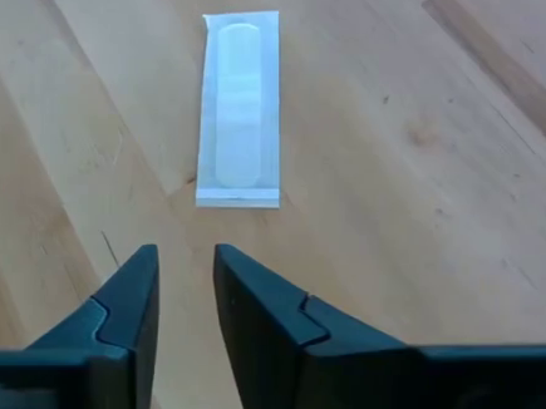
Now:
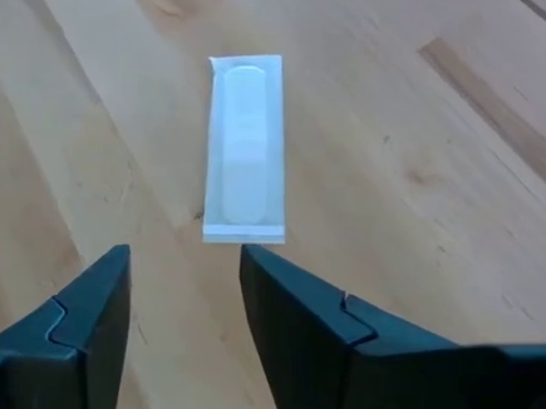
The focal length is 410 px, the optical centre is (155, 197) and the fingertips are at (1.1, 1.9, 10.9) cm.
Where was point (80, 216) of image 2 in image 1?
[71, 183]
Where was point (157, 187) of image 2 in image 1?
[149, 152]
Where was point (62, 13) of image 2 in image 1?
out of view
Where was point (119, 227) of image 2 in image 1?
[111, 194]
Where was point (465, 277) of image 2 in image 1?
[462, 240]
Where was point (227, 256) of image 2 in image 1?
[221, 221]
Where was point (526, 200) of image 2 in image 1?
[528, 158]
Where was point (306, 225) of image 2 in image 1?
[302, 186]
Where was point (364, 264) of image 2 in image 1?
[360, 227]
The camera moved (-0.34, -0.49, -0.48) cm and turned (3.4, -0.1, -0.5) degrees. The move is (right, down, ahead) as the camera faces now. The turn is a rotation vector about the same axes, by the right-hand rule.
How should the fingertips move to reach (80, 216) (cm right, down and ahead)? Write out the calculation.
In image 1: (71, 183)
Lens distortion: small
Corrected for the turn = (71, 183) rotated by (-3.4, 0.1, 0.5) degrees = (72, 207)
Shift in y = 207 − 216 = -9 px, too small to triangulate
Depth ≈ 20.1 cm
Right of the camera = (x − centre x) × depth / focal length = (80 − 155) × 20.1 / 410 = -3.7 cm
Down from the camera = (y − centre y) × depth / focal length = (216 − 197) × 20.1 / 410 = 0.9 cm
Offset = (right, down, depth) − fingertips = (-3.7, 0.9, 20.1) − (1.1, 1.9, 10.9) = (-4.8, -1.0, 9.2) cm
Between the fingers? no
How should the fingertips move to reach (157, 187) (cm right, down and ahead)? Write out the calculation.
In image 1: (149, 152)
Lens distortion: small, but the parallax is too slight for a reliable depth
Depth ≈ 19.3 cm
Right of the camera = (x − centre x) × depth / focal length = (157 − 155) × 19.3 / 410 = 0.1 cm
Down from the camera = (y − centre y) × depth / focal length = (187 − 197) × 19.3 / 410 = -0.5 cm
Offset = (right, down, depth) − fingertips = (0.1, -0.5, 19.3) − (1.1, 1.9, 10.9) = (-1.0, -2.4, 8.4) cm
Between the fingers? no
